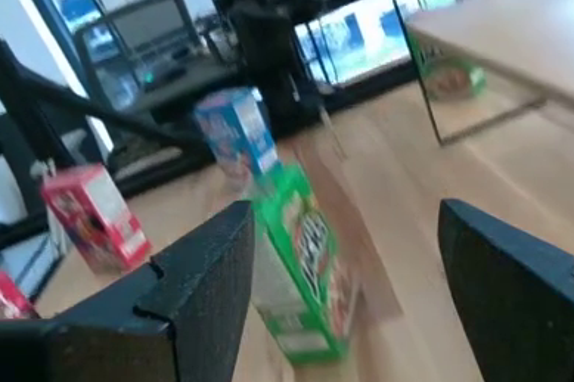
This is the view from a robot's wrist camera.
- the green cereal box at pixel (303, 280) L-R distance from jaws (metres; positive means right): -0.013
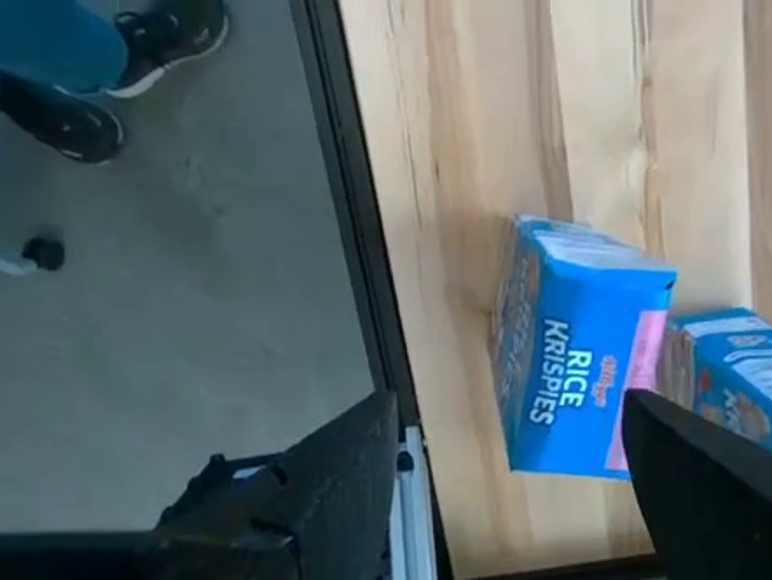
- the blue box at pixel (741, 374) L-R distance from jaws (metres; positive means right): 0.096
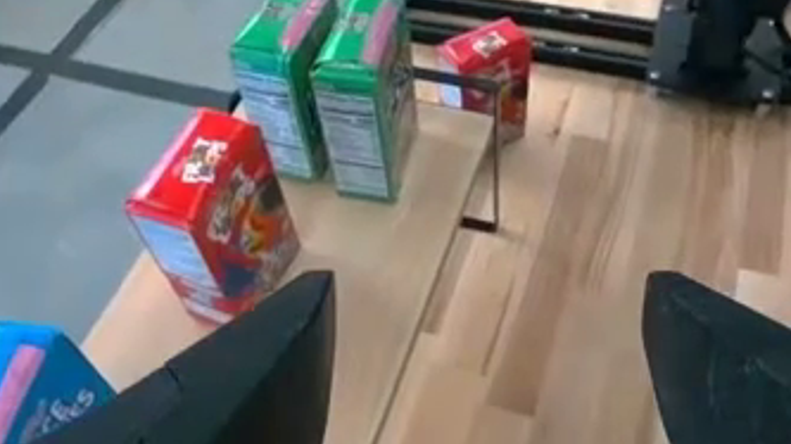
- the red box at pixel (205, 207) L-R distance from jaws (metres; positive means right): -0.125
